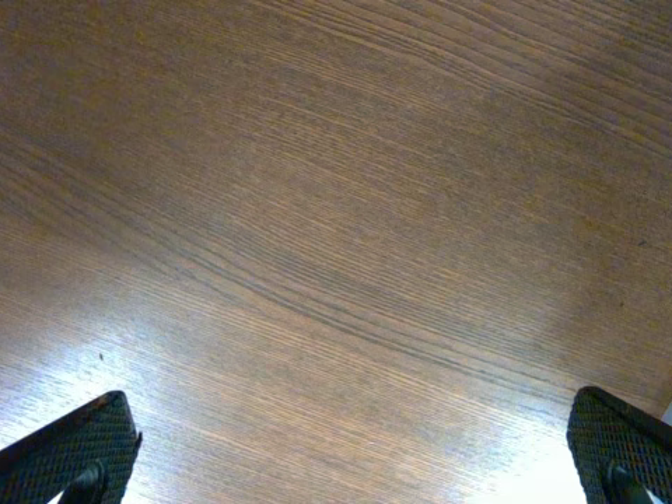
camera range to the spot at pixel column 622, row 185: 24.4 cm
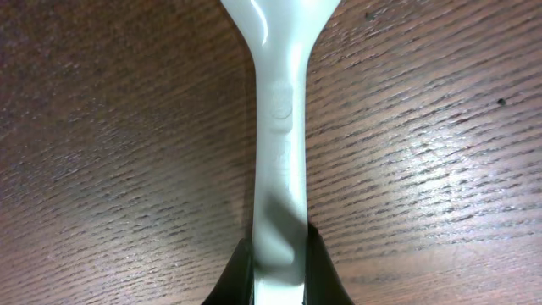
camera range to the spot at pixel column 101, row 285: 11.1 cm
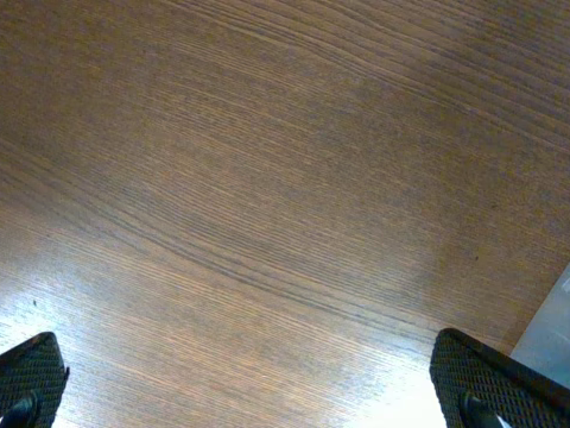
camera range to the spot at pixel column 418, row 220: 27.2 cm
